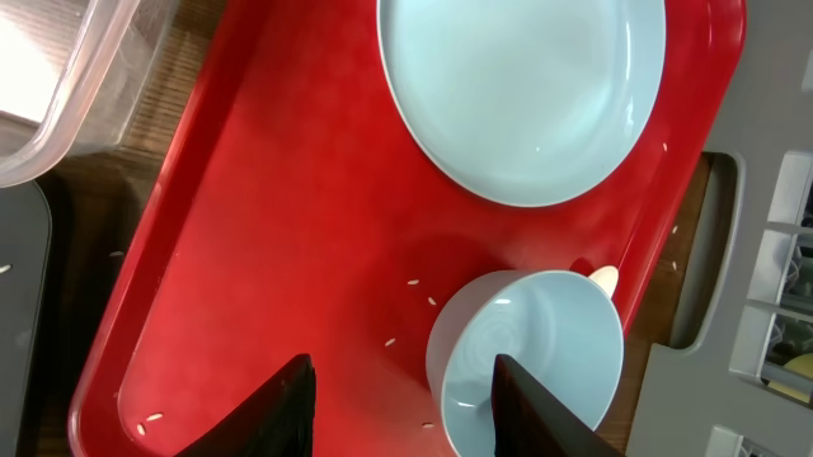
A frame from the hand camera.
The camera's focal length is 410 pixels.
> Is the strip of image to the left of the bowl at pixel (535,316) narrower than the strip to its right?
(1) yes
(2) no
(2) no
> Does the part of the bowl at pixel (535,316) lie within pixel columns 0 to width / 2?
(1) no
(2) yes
(1) no
